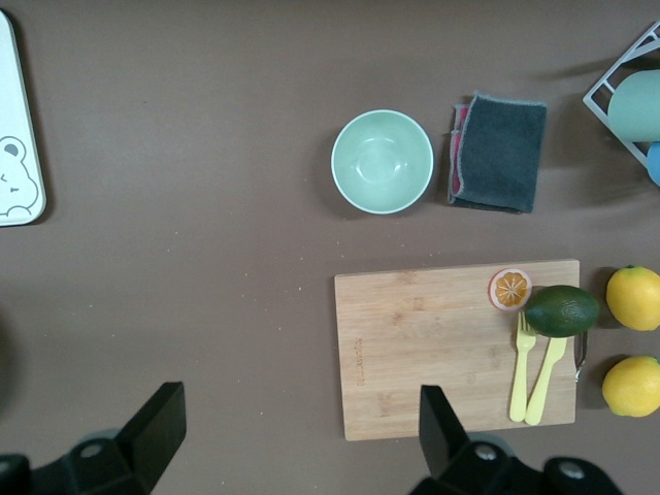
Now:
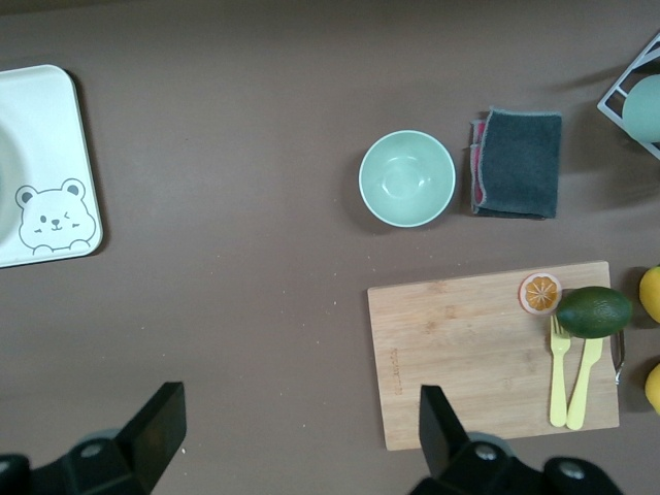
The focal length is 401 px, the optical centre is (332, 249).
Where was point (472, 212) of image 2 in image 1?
[448, 202]
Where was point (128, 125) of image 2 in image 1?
[77, 80]
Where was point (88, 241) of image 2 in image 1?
[28, 209]
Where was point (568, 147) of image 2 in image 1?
[550, 141]
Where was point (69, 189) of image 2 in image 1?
[7, 148]
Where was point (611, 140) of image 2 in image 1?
[593, 136]
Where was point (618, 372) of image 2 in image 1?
[578, 370]
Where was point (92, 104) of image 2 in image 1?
[34, 52]
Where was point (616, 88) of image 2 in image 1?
[603, 81]
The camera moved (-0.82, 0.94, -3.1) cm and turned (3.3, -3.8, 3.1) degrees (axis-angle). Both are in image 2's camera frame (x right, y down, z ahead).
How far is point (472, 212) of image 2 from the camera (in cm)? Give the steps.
Match in image 1: (448, 202)
Lens distortion: small
Without the rotation = (448, 202) rotated by (-3.3, 3.8, -3.1) degrees = (475, 218)
Parallax in y = 218 - 212 = 6 px, too small to triangulate
Depth ~ 54.1 cm
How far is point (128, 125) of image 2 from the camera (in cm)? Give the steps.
Match in image 1: (77, 80)
Lens distortion: small
Without the rotation = (77, 80) rotated by (-3.3, 3.8, -3.1) degrees = (110, 125)
Parallax in x = 110 - 128 = -18 px
Pixels from centre = 110 - 332 = -222 px
Depth = (focal length * move right - pixels from centre * move ahead) / parallax = (401 * (-0.82) - (-222) * (-3.1)) / (-18) = (-328.82 - 688.2) / (-18) = -1017.02 / (-18) = 56.5 cm
